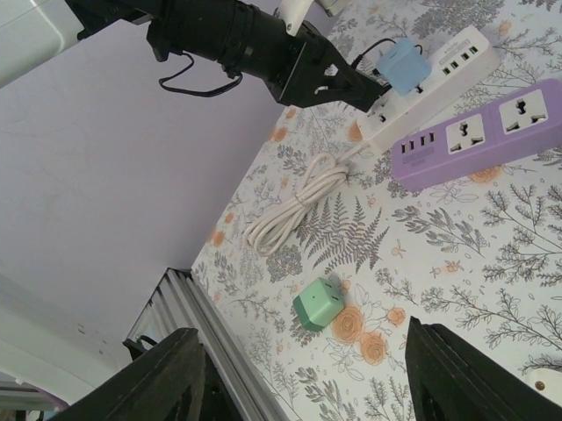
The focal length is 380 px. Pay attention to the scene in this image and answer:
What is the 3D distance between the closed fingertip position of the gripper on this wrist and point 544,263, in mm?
268

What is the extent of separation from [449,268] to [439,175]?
9.1 centimetres

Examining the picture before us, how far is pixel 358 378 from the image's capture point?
0.357 m

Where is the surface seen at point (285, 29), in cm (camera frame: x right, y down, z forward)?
(0.5, -16.5, 34.3)

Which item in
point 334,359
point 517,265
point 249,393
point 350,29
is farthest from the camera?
point 350,29

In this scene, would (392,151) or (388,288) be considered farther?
(392,151)

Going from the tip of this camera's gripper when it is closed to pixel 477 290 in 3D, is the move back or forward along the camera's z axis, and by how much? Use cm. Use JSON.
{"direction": "forward", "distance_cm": 21.2}

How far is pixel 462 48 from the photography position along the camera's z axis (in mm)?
380

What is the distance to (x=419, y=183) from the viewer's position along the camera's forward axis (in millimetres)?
377

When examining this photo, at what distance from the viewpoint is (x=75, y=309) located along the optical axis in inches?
26.56

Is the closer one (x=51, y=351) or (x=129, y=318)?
(x=51, y=351)

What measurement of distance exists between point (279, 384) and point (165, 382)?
1.305 feet

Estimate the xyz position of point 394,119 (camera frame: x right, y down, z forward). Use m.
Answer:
(0.126, -0.101, 0.411)

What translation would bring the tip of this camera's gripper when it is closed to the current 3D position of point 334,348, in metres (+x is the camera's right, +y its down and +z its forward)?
(0.048, 0.110, 0.295)

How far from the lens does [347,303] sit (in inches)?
15.79

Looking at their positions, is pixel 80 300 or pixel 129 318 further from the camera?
pixel 129 318

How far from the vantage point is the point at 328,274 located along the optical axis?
43.6 centimetres

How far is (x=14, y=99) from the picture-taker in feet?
1.729

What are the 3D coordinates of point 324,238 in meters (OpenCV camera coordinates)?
(0.055, 0.034, 0.465)

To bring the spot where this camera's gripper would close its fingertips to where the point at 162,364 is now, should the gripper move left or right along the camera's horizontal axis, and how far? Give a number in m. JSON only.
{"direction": "left", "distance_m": 0.030}

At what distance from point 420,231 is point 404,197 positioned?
0.152 feet

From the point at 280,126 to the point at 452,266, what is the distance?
39.8cm

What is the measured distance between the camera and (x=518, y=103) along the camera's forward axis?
1.032ft

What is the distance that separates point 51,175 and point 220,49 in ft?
1.292

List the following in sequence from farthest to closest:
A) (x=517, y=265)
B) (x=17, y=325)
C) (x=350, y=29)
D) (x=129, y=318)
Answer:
(x=129, y=318) > (x=350, y=29) > (x=17, y=325) > (x=517, y=265)

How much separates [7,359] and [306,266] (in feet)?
0.989

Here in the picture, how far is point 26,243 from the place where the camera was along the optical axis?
0.599m
